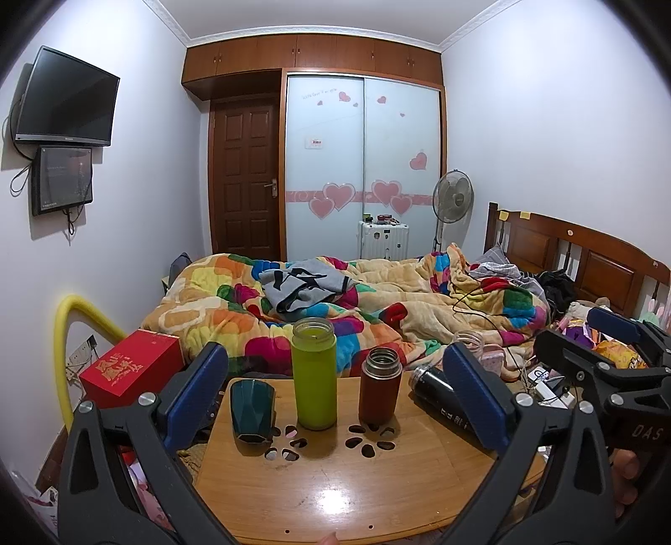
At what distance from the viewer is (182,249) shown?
7.109 feet

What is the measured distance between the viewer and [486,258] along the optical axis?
1.545 meters

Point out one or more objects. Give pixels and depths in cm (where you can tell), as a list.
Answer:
- wooden table [335,494]
- colourful quilt [344,306]
- lime green bottle [314,373]: 31.9 cm
- dark green faceted cup [251,410]: 31.6 cm
- red box [130,369]: 39.8 cm
- brown flask [379,385]: 33.2 cm

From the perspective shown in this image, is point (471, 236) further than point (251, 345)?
Yes

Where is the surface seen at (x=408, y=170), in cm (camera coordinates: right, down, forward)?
(67.2, -93.1, 219.9)

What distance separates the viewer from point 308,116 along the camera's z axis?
1973 mm

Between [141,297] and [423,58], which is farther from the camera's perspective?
[423,58]

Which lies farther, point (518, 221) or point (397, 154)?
point (397, 154)

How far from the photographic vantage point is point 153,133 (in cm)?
140.6

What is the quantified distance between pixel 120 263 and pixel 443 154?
109.59 inches

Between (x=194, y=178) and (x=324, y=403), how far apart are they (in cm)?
282.3

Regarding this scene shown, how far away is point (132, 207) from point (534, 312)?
2.258 metres

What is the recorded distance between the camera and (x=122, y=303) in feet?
3.929

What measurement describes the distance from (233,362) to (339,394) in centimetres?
31.6

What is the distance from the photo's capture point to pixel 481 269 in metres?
0.929

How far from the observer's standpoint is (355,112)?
1994mm

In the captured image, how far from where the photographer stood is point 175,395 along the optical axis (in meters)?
0.074

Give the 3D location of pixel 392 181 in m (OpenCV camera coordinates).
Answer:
(0.517, -0.819, 2.221)
